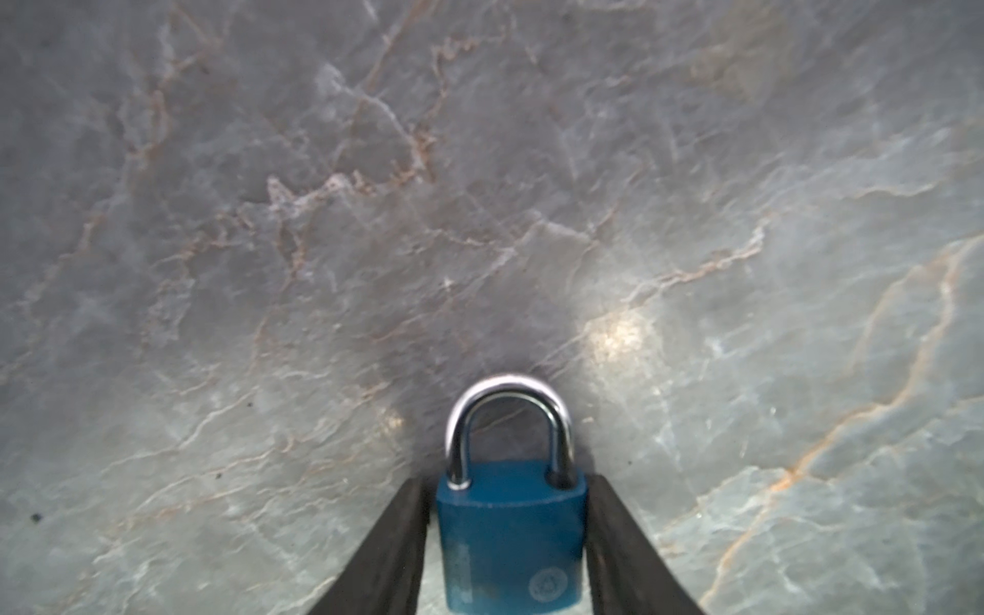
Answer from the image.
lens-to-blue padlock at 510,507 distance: 8 cm
